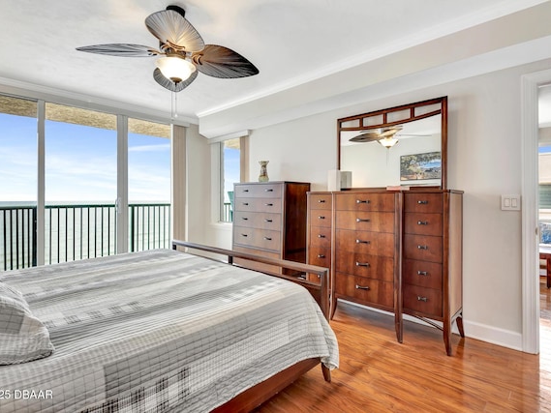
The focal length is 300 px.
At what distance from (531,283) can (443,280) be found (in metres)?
0.66

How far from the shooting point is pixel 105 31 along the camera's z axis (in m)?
2.46

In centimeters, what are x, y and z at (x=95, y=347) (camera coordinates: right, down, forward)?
(-62, 49, 105)

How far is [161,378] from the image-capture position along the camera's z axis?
1099 millimetres

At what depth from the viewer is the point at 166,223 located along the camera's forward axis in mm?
5519

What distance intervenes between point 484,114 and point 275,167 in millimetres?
2523

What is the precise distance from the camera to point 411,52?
97.9 inches

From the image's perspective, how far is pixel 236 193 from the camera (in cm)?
421

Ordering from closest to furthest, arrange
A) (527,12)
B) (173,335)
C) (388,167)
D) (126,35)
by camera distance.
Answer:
1. (173,335)
2. (527,12)
3. (126,35)
4. (388,167)

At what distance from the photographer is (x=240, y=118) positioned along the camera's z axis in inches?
164

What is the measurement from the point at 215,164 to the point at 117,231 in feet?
6.26

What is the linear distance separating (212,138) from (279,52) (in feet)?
8.89

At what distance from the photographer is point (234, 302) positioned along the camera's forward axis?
4.91 feet

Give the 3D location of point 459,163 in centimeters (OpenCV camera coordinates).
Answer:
(162, -37, 257)

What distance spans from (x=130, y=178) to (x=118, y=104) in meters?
1.04

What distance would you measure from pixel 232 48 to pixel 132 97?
6.64 ft

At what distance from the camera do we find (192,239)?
5.14 metres

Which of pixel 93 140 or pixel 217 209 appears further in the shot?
pixel 217 209

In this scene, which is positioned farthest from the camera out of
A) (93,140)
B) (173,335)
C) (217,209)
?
(217,209)

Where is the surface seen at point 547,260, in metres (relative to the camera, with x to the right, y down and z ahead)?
(3.48, 0.69, 3.70)

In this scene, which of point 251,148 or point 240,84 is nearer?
point 240,84

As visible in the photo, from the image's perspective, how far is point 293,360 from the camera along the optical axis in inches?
61.6

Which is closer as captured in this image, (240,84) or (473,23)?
(473,23)
